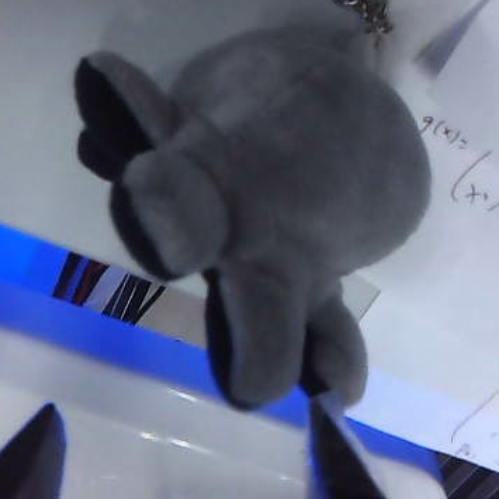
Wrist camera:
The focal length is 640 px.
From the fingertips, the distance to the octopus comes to 4cm.
